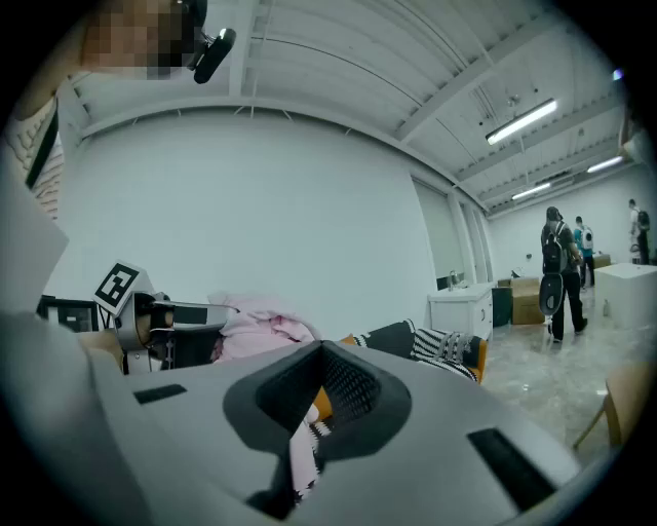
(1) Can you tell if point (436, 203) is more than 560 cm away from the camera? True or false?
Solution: false
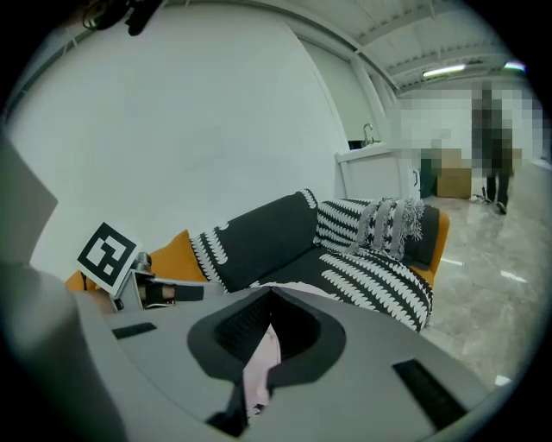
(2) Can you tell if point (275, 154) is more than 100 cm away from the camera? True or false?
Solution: false
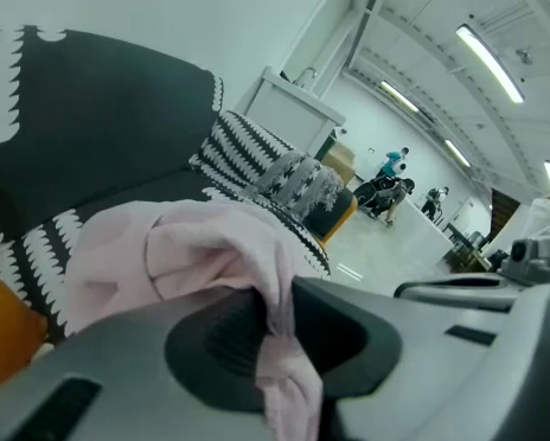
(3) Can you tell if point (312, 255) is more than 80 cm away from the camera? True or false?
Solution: false
